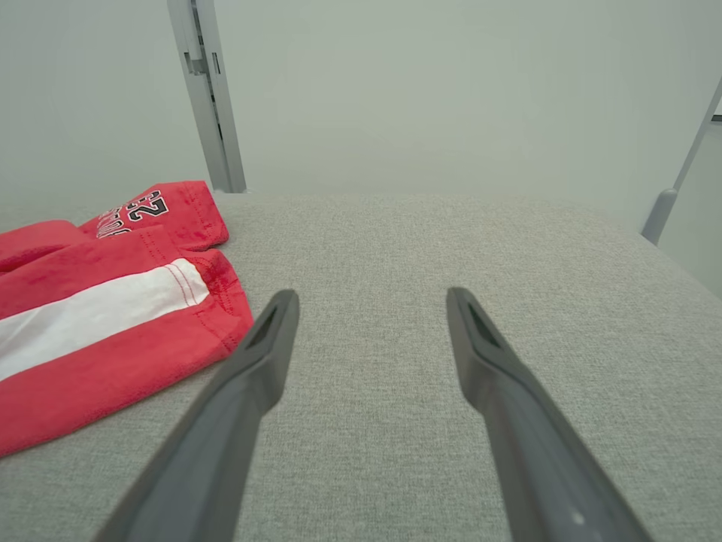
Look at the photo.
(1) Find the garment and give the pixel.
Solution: column 28, row 339
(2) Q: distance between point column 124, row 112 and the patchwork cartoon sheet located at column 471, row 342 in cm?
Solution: I can't answer that: there isn't a patchwork cartoon sheet in the photo.
